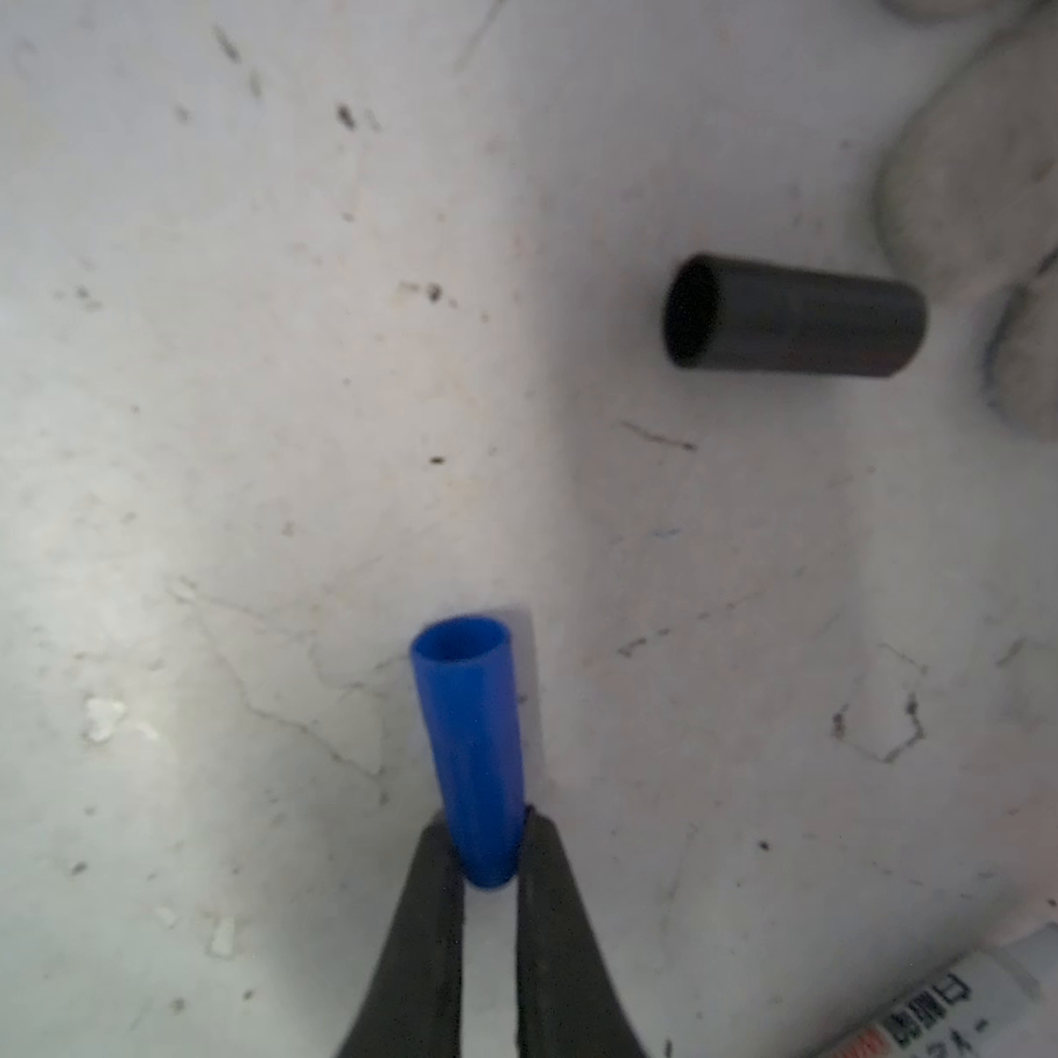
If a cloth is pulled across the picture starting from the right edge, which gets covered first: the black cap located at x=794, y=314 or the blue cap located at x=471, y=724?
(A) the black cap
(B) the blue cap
(A) the black cap
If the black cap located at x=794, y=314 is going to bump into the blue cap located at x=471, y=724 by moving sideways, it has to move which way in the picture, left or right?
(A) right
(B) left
(B) left
